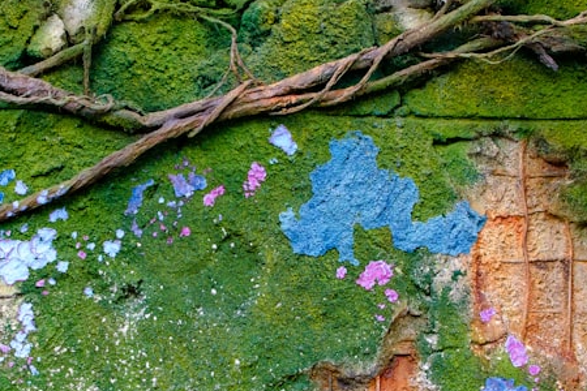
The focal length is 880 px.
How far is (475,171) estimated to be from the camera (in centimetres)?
255

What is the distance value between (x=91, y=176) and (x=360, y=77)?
797 millimetres

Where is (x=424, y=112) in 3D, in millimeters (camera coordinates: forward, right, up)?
(2553, 365, 229)

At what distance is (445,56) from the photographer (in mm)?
2517

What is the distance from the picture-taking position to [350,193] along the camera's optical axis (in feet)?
8.15

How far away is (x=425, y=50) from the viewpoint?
2587mm

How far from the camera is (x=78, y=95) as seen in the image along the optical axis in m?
2.42

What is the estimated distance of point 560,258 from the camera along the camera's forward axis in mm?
2558

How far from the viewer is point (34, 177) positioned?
7.93 ft

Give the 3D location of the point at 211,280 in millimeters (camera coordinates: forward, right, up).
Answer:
(2430, -226, -237)

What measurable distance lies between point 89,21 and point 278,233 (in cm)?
80

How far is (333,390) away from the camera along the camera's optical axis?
244cm

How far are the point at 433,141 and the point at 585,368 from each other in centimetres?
76

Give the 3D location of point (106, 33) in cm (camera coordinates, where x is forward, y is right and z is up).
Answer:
(250, -53, 45)

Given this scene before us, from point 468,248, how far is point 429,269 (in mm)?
127

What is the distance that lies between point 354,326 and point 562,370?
606mm

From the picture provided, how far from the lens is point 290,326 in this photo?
242 cm

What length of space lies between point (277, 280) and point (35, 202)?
2.28ft
